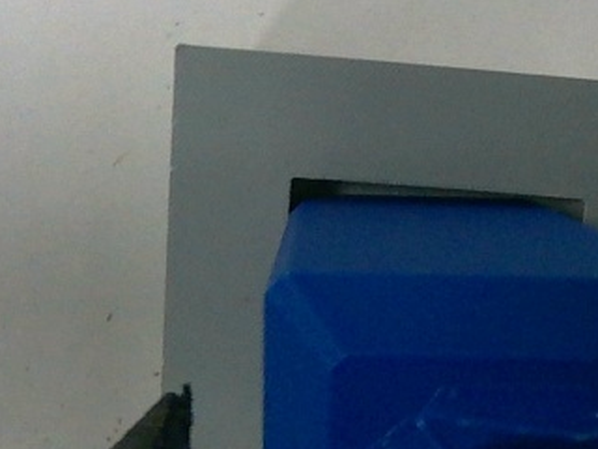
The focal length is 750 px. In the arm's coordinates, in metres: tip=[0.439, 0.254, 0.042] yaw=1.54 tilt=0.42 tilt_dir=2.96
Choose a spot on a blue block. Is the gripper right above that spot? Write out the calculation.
Blue block: pixel (496, 375)
Spot straight below the gripper: (399, 400)
Offset right in the image: about 0.005 m
Offset up in the image: about 0.012 m
Image right, in the arm's axes = (cos(yaw), sin(yaw)) = (cos(1.54), sin(1.54)) = (0.031, 1.000)
Image up, in the arm's axes = (-sin(yaw), cos(yaw)) = (-1.000, 0.031)
Move = offset right * image right + offset up * image up = 0.005 * (0.031, 1.000) + 0.012 * (-1.000, 0.031) = (-0.012, 0.005) m
New position = tip + move = (0.439, 0.254) + (-0.012, 0.005) = (0.427, 0.259) m
Length of the move = sqrt((-0.012)^2 + 0.005^2) = 0.013 m
Lined up (within 0.02 m)? 0.013 < 0.02, so yes
